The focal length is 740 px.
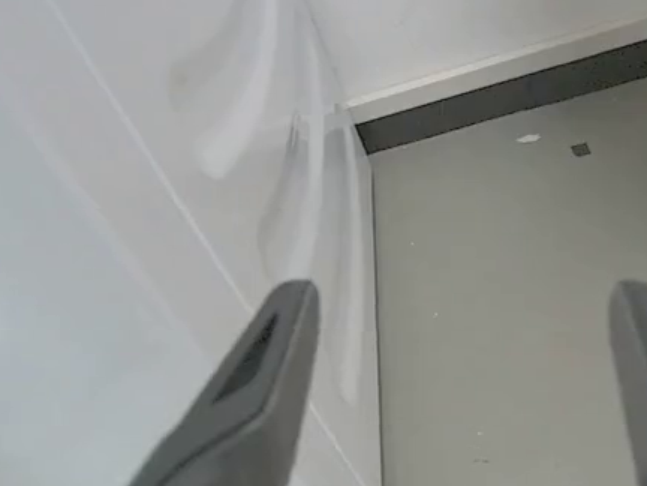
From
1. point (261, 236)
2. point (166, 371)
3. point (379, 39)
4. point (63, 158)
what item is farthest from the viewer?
point (379, 39)

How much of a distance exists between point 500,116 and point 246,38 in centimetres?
41.6

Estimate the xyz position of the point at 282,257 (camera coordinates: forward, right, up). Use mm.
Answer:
(449, -23, -9)

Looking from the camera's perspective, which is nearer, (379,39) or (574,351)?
(574,351)

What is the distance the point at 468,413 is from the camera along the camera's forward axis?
0.552 metres

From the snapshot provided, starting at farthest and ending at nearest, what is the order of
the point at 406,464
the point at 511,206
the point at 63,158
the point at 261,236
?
the point at 511,206
the point at 406,464
the point at 261,236
the point at 63,158

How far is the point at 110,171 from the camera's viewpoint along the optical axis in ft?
0.919

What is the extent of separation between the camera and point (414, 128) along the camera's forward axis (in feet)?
2.810

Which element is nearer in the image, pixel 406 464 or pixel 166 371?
pixel 166 371

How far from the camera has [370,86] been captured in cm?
82.2

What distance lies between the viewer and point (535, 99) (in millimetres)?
811

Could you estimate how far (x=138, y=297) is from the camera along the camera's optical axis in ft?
0.954

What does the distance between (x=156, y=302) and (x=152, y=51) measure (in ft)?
0.400

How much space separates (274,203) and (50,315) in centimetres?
18.7

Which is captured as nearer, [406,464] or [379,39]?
[406,464]

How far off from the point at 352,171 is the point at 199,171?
1.294 feet

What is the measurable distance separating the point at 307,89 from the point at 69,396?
15.27 inches

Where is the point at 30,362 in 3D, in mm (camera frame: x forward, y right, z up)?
(314, -115, -48)

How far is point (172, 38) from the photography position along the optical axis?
14.77 inches

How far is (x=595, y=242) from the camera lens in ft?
2.070

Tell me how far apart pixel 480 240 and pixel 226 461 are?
635 mm

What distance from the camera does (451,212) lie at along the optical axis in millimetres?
746

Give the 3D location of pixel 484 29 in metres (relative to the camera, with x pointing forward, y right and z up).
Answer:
(0.762, 0.169, 0.224)
